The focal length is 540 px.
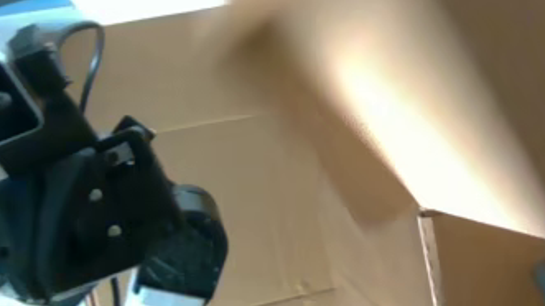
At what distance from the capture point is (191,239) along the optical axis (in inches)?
14.50

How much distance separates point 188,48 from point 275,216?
373mm

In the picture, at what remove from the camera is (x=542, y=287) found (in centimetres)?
28.7

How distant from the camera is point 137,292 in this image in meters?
0.378

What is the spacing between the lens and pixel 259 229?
1.098m

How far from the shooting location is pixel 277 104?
1095 millimetres

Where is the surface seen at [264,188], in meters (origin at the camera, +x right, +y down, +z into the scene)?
(-0.014, 0.074, 1.097)

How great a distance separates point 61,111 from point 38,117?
12mm

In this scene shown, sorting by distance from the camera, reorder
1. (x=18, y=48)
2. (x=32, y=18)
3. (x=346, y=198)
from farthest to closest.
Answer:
(x=32, y=18), (x=346, y=198), (x=18, y=48)

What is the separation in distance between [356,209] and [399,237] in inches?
6.65

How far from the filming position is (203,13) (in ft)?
3.502

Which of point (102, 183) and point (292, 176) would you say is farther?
point (292, 176)

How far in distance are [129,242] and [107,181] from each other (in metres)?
0.036

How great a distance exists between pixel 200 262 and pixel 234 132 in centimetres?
72.1

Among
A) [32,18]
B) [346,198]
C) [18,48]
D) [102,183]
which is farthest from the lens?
[32,18]

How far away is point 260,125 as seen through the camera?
1.092m

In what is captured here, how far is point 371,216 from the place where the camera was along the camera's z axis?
2.390 ft

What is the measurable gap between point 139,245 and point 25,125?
85mm

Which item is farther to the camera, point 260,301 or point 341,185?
point 260,301

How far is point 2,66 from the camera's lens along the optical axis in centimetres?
25.9

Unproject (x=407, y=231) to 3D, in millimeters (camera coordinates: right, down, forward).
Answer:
(156, 90, 599)

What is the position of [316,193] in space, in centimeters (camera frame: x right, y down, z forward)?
(9.1, 8.1, 105.8)

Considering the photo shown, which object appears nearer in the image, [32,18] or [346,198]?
[346,198]
